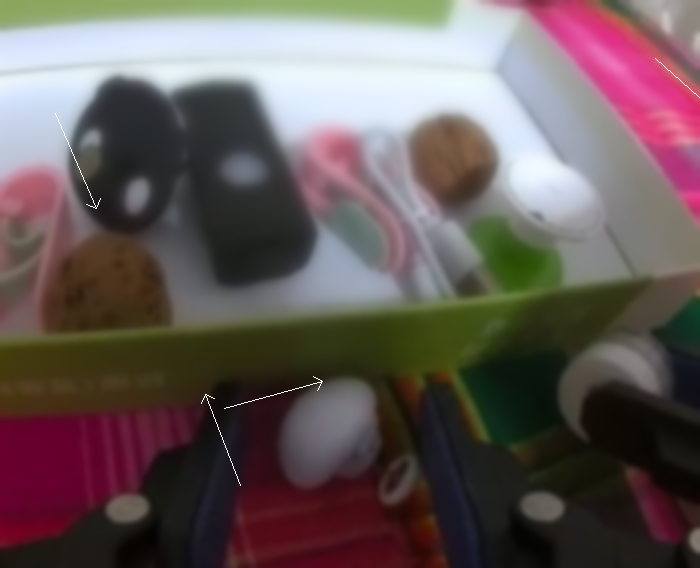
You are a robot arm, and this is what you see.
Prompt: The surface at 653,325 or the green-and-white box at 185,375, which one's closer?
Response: green-and-white box at 185,375

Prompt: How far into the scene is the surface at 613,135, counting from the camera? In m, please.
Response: 0.189

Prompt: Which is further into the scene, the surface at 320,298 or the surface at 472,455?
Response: surface at 320,298

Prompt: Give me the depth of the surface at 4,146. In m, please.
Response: 0.161

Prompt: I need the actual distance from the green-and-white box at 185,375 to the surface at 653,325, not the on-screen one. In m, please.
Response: 0.146

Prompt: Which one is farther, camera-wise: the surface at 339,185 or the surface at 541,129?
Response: surface at 541,129

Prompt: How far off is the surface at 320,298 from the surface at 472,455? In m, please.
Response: 0.071

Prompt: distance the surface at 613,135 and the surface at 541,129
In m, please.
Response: 0.044

